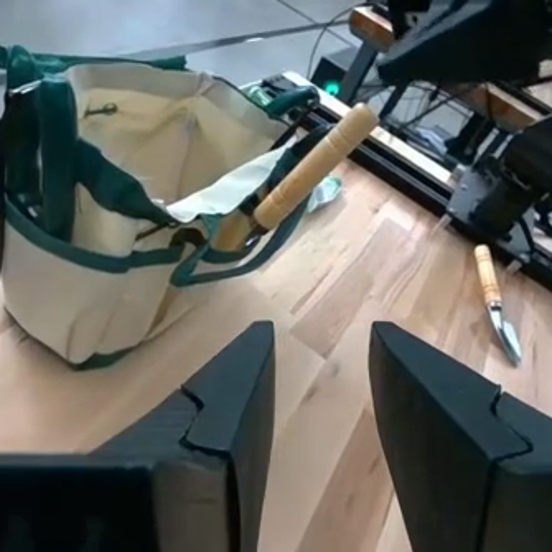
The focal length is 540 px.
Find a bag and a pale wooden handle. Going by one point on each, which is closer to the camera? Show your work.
Bag: pixel (140, 150), depth ~ 41.7 cm
Pale wooden handle: pixel (485, 259), depth ~ 66.9 cm
Depths: 41.7 < 66.9
Closer: bag
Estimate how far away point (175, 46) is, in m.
3.138
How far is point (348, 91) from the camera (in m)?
1.996
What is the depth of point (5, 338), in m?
0.341
